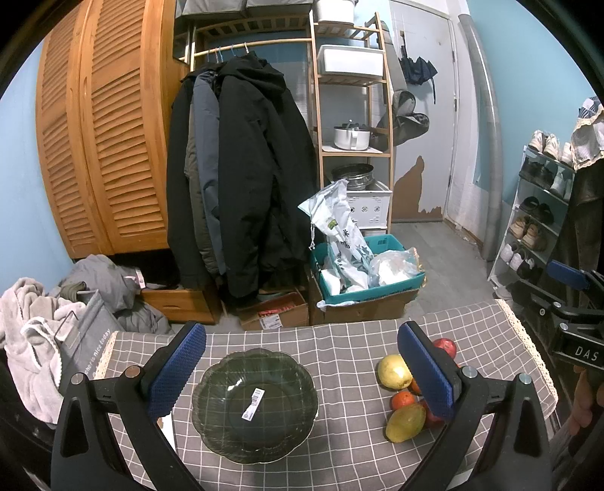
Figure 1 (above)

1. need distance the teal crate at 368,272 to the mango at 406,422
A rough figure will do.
Roughly 52 cm in a straight line.
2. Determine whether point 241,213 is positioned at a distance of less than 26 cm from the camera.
No.
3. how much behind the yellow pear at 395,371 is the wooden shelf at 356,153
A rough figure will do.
It's 43 cm deeper.
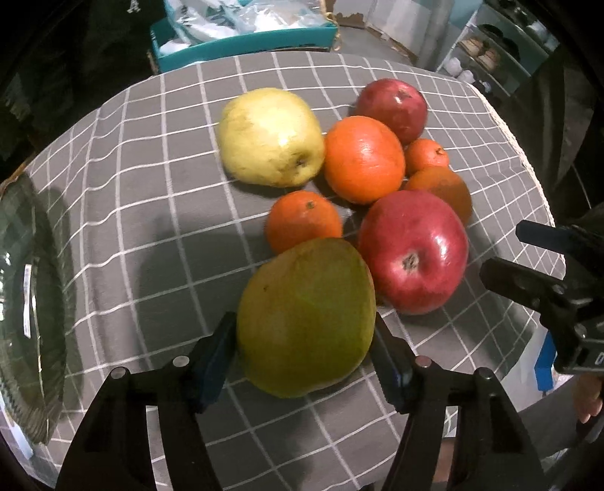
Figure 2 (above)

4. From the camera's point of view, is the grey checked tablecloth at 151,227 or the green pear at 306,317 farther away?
I'd go with the grey checked tablecloth.
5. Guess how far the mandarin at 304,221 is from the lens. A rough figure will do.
Approximately 12 cm.
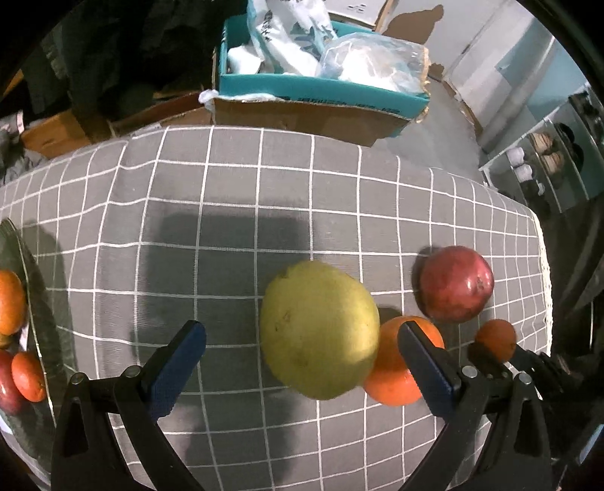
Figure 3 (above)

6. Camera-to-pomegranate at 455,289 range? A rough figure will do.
Roughly 14 cm.
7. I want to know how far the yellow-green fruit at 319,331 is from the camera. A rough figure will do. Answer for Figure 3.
10 cm or so.
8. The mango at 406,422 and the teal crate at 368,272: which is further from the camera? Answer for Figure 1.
The more distant is the teal crate.
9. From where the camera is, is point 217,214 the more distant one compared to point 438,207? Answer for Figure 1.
No.
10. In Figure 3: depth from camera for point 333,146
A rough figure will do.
That's 17 cm.
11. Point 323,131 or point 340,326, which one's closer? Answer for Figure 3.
Point 340,326 is in front.
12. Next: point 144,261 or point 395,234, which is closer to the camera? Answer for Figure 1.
Point 144,261 is nearer.
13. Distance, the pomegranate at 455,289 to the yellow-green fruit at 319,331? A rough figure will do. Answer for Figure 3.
Somewhere around 11 cm.
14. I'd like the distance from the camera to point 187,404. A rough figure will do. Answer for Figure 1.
Its depth is about 37 cm.
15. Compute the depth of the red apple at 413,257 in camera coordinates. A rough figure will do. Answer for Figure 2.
10 cm or so.
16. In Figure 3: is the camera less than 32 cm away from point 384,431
Yes.
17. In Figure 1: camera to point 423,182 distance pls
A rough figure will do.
It's roughly 165 cm from the lens.
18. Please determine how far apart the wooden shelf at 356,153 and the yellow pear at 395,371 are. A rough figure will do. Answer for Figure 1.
About 74 cm, straight-line.
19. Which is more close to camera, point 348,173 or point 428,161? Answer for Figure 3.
Point 348,173 is nearer.
